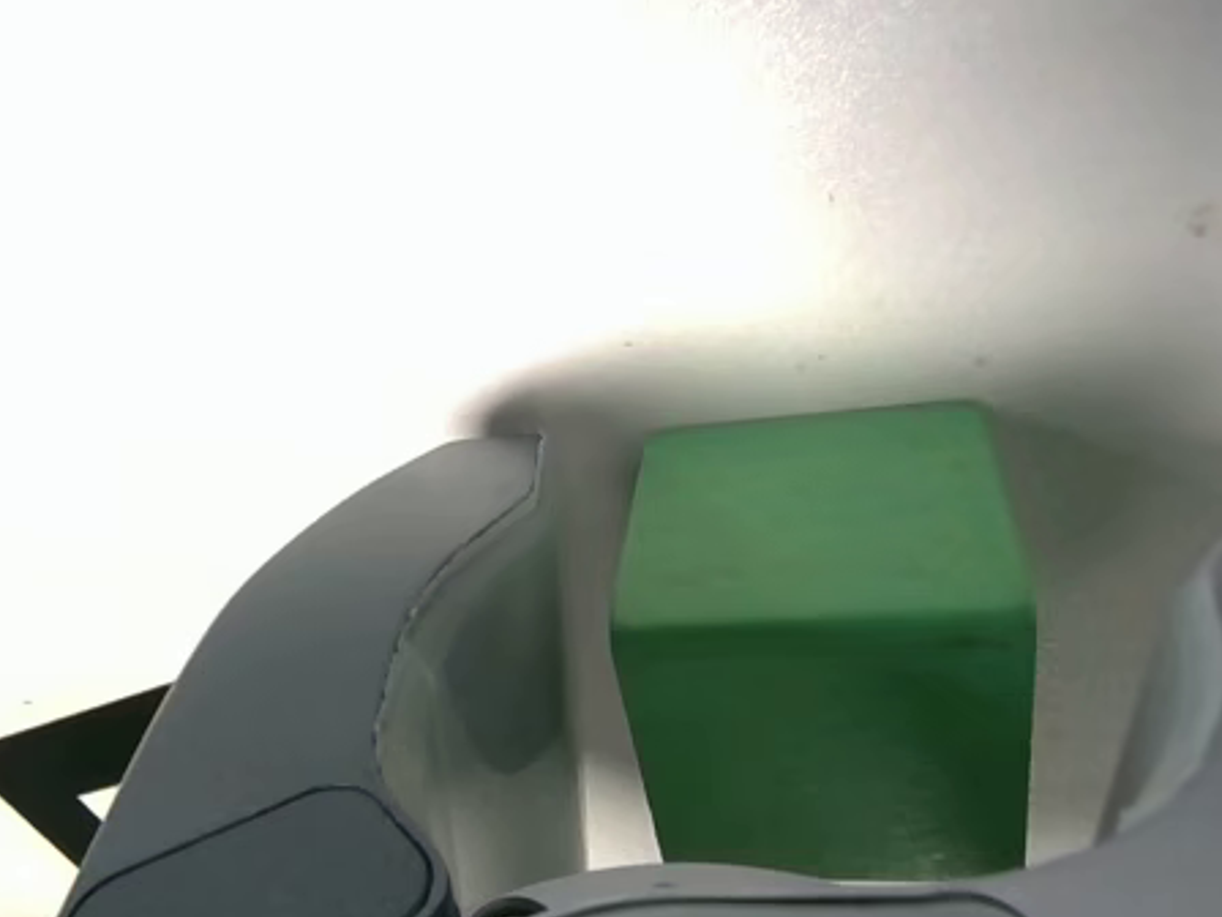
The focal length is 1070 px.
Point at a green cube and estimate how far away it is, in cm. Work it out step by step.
Location: (825, 609)
Edge pixels: (618, 670), (1036, 632)
Span in the image = √((1036 − 618)² + (670 − 632)²) = 420 px
True span ≈ 3.9 cm
Depth = focal length × true span ÷ span in the image = 1070 × 3.9 ÷ 420 = 9.9 cm
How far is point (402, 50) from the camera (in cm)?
11.4
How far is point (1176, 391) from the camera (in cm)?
12.1
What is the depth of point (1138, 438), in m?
0.125
